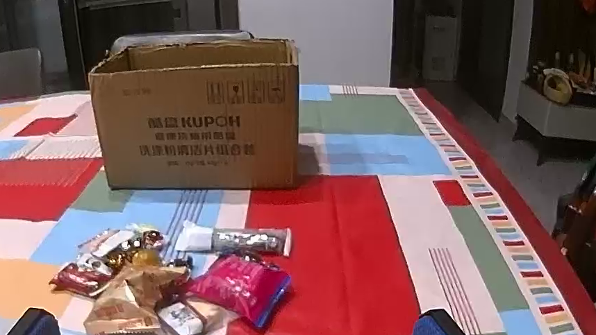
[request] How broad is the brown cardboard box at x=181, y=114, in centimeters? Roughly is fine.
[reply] 23 centimeters.
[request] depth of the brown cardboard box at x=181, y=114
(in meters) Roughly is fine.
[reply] 0.46 meters.
